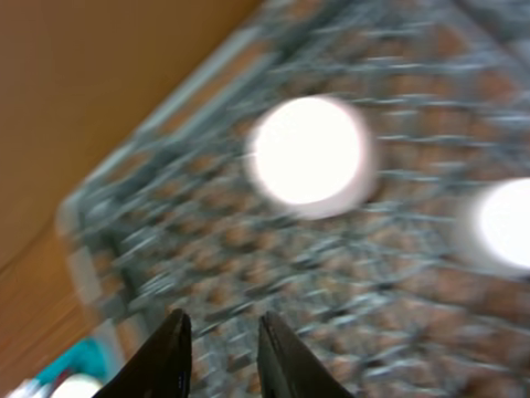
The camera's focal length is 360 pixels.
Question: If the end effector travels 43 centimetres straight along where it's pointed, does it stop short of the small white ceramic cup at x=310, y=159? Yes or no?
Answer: no

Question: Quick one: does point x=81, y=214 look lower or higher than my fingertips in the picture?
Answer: higher

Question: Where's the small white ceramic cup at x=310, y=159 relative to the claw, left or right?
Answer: right

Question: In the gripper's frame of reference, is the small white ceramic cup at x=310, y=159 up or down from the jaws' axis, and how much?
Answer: 2.9 centimetres down

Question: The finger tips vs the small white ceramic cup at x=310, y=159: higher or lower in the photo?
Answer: lower

